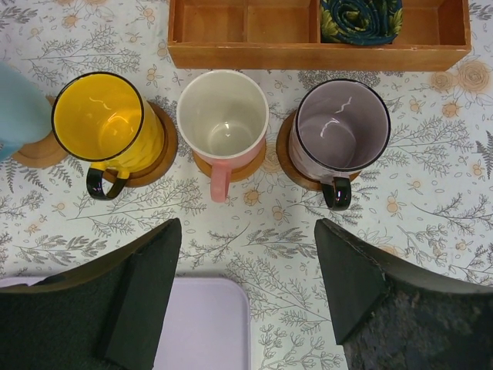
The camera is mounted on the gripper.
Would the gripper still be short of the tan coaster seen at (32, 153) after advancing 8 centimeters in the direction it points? yes
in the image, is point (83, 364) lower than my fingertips yes
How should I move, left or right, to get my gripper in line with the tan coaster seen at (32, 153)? left
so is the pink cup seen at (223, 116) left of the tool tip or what yes
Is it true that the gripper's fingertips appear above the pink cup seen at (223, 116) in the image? no
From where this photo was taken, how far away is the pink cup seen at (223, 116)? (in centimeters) approximately 34.9 centimeters
